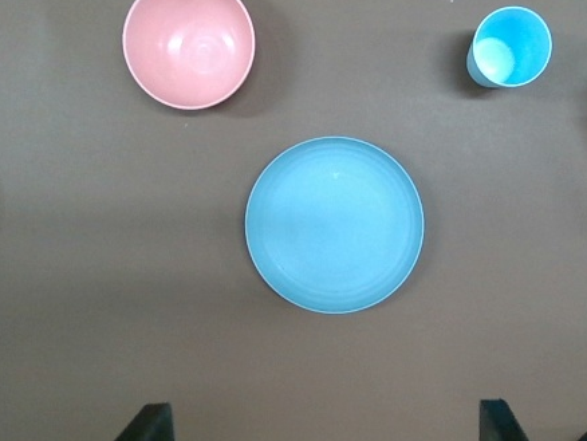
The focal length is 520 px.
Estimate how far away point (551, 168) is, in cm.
59.5
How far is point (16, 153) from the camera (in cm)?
58.9
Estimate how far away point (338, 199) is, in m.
0.596
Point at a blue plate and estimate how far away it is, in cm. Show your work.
Location: (334, 209)
Endpoints: (245, 225), (422, 225)
Size in the image = 422 − 245 = 177 px
True size ≈ 20.0 cm
Depth = focal length × true size ÷ size in the image = 520 × 20.0 ÷ 177 = 58.8 cm
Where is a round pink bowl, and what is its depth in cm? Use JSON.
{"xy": [188, 39], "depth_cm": 56.4}
